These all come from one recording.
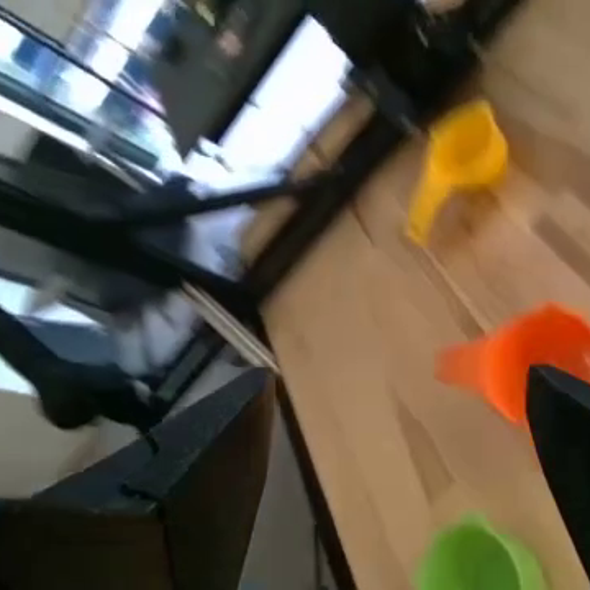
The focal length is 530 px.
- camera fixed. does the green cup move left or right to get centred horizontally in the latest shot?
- Left.
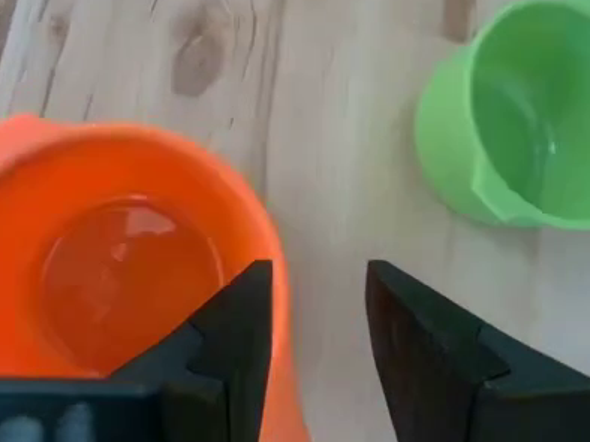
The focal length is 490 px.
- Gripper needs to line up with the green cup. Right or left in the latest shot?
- Right.
